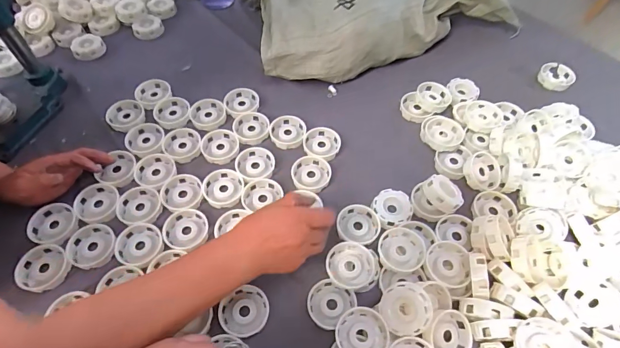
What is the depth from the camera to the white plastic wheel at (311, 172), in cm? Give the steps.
Opposite edges: (290, 173), (331, 173)
Actual size across the view ≈ 6.5 cm
Apparent size = 331 - 290 = 41 px
Focal length ≈ 370 px
Distance = focal length · actual size / apparent size = 370 · 6.5 / 41 = 58.7 cm
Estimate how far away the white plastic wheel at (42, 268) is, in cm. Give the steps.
Opposite edges: (15, 268), (71, 268)
Actual size across the view ≈ 7.6 cm
Apparent size = 71 - 15 = 56 px
Distance = focal length · actual size / apparent size = 370 · 7.6 / 56 = 50.2 cm
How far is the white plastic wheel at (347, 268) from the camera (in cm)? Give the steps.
Opposite edges: (325, 265), (375, 265)
Actual size across the view ≈ 6.7 cm
Apparent size = 375 - 325 = 50 px
Distance = focal length · actual size / apparent size = 370 · 6.7 / 50 = 49.6 cm
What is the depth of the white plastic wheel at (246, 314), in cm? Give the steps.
Opposite edges: (243, 285), (243, 338)
Actual size across the view ≈ 6.7 cm
Apparent size = 338 - 285 = 53 px
Distance = focal length · actual size / apparent size = 370 · 6.7 / 53 = 46.8 cm
